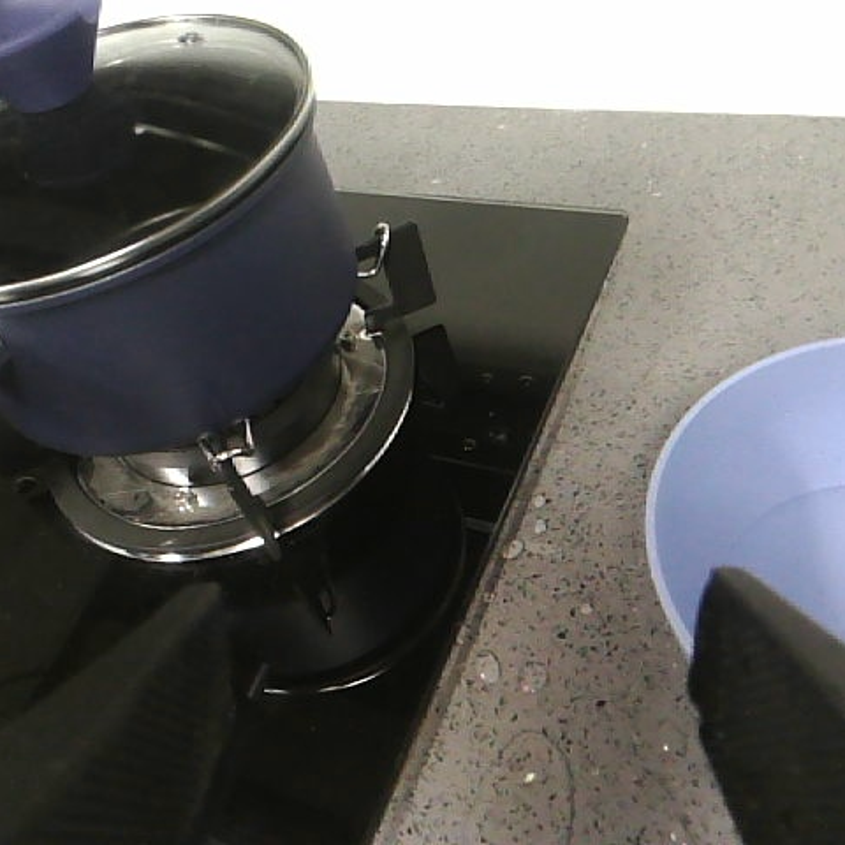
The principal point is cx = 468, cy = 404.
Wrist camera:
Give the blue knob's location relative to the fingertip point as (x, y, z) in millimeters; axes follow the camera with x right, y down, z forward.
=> (-137, -141, 152)
